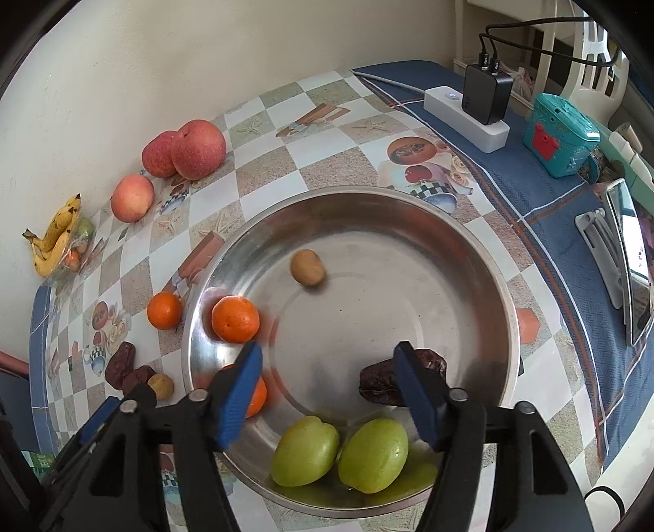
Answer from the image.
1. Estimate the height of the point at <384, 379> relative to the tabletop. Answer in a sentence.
It's 2.5 cm up.
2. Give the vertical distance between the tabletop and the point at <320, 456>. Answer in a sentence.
It's 3.5 cm up.
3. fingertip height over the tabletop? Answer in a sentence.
I'd estimate 4.4 cm.
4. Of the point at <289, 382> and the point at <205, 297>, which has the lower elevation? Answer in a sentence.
The point at <289, 382> is lower.
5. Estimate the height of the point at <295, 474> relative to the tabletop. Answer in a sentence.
Its height is 3.8 cm.
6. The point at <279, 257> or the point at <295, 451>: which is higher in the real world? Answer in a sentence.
It's the point at <295, 451>.
